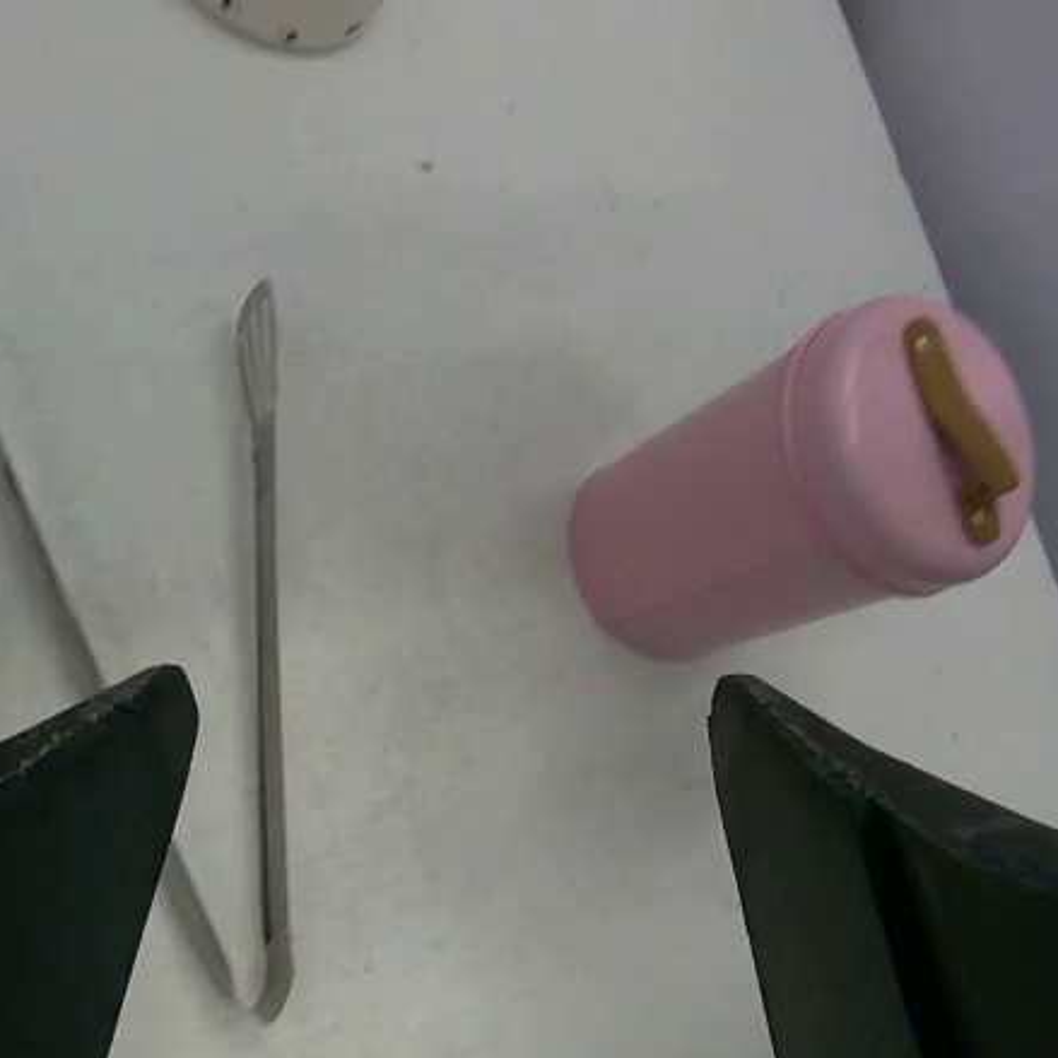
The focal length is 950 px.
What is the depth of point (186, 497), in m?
0.369
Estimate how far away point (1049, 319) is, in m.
0.635
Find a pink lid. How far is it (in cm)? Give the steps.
Position in the image: (880, 475)
Endpoints: (859, 309), (964, 581)
Apparent size = sqrt((964 - 859)^2 + (581 - 309)^2) = 292 px
Actual size: about 10.0 cm
Depth = focal length * actual size / apparent size = 950 * 10.0 / 292 = 32.5 cm
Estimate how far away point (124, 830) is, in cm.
12.6
